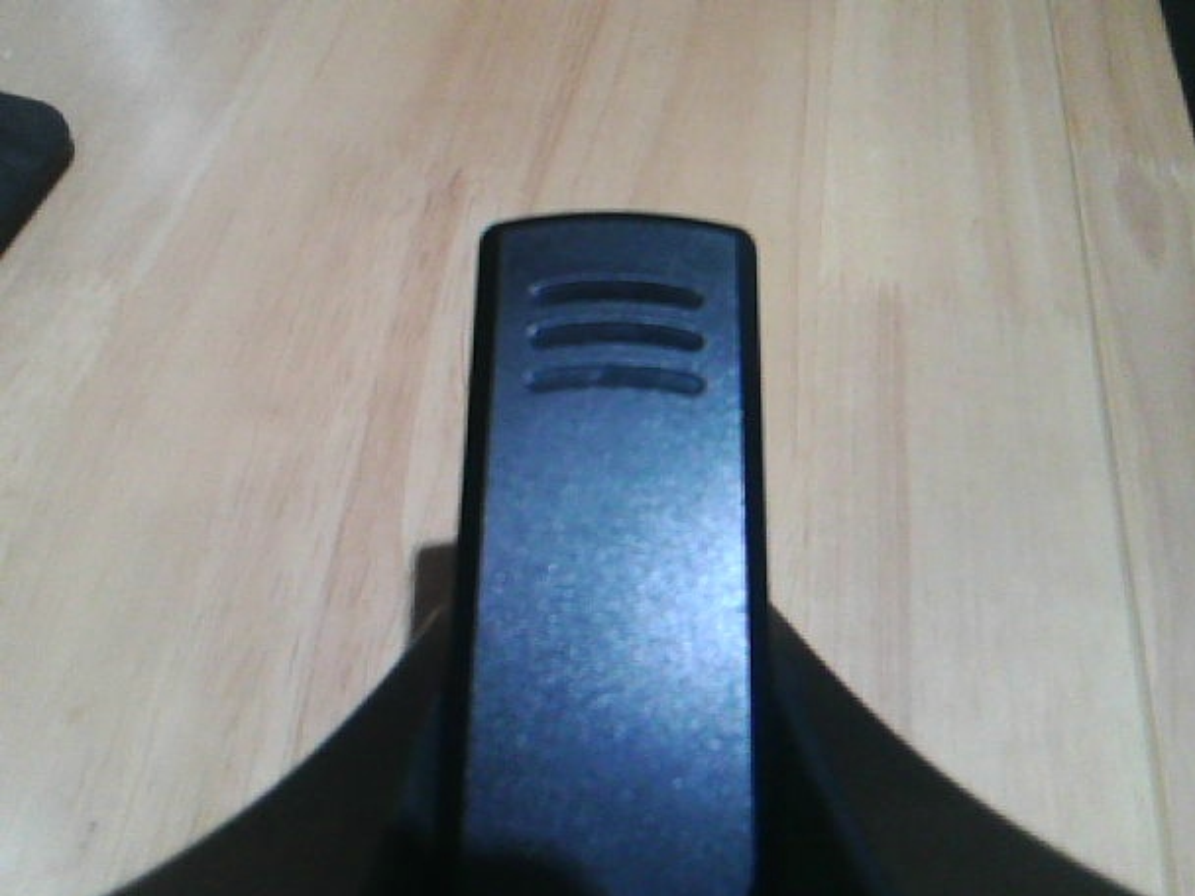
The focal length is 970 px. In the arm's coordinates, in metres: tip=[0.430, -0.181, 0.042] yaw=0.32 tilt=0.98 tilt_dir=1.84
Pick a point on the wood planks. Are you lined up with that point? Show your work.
Wood planks: at (946, 393)
Going straight down, the gripper lands at: (606, 672)
Error right in the image ≈ 0.084 m
Error up in the image ≈ 0.089 m
Image right, in the arm's axes = (cos(yaw), sin(yaw)) = (cos(0.32), sin(0.32)) = (0.949, 0.315)
Image up, in the arm's axes = (-sin(yaw), cos(yaw)) = (-0.315, 0.949)
Move = error right × image right + error up × image up = 0.084 × (0.949, 0.315) + 0.089 × (-0.315, 0.949) = (0.052, 0.111) m
New position = tip + move = (0.430, -0.181) + (0.052, 0.111) = (0.482, -0.070) m
Distance to move = √(0.052² + 0.111²) = 0.123 m
Lined up (within 0.02 m)? 0.123 ≥ 0.02, so no
